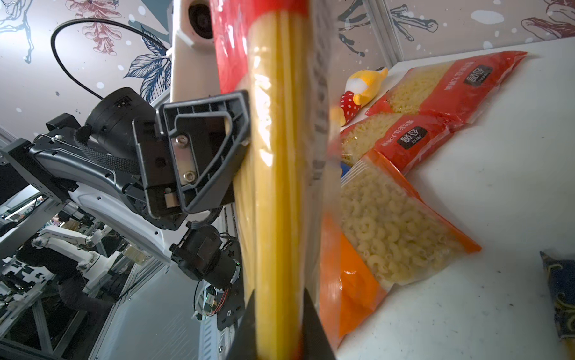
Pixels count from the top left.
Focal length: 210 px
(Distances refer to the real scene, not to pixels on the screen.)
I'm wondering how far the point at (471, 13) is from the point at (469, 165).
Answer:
412 millimetres.
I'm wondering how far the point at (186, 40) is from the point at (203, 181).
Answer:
95 millimetres.
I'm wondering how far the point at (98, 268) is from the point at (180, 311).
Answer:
883 millimetres.
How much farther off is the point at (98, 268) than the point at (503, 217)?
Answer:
783 millimetres.
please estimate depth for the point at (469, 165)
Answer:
337 millimetres.
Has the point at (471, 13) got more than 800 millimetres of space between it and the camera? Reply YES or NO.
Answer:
NO.
